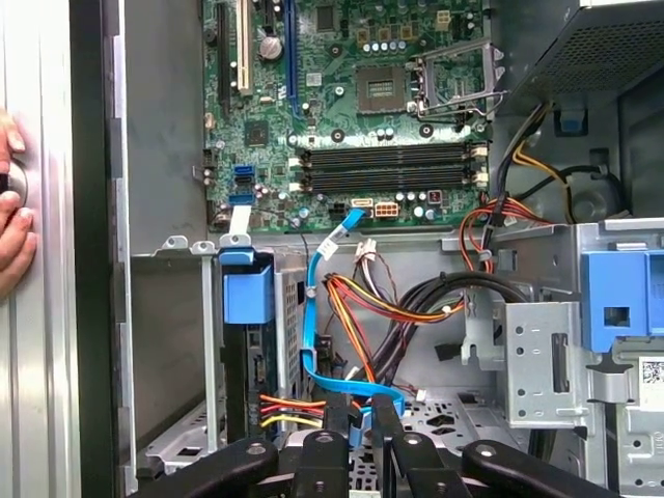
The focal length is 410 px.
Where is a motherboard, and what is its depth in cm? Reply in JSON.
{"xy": [344, 104], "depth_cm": 35.6}
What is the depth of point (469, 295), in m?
0.30
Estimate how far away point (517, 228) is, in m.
0.30
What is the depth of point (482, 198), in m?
0.33
